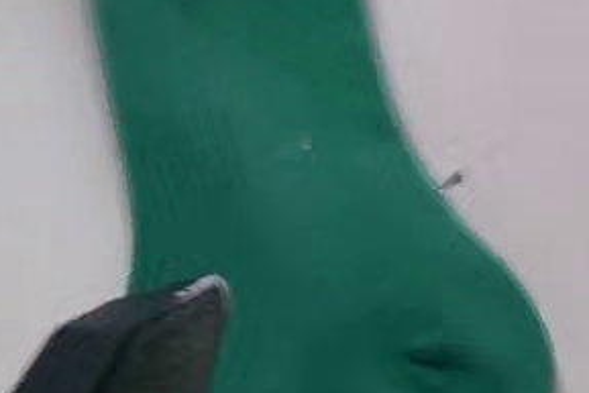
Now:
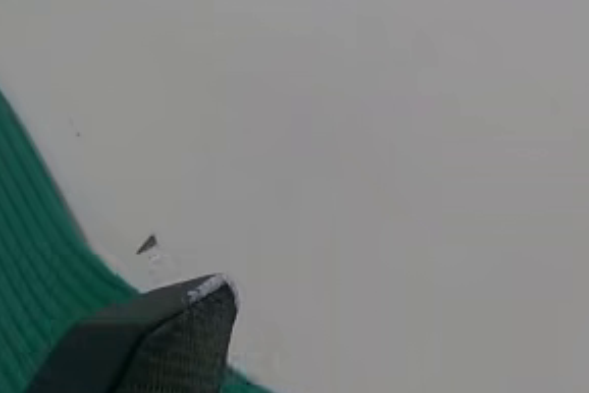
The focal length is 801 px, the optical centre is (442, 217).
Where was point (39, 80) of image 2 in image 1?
out of view
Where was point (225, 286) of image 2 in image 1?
on the gripper
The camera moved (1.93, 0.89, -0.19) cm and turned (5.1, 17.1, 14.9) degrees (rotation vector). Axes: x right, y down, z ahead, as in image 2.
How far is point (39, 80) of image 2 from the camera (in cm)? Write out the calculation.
Same point in image 1: out of view, so can't triangulate
Depth ≈ 23.5 cm
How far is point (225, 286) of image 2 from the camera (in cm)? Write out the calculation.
Same point in image 1: it moves with the camera, so can't triangulate
Depth ≈ 10.2 cm
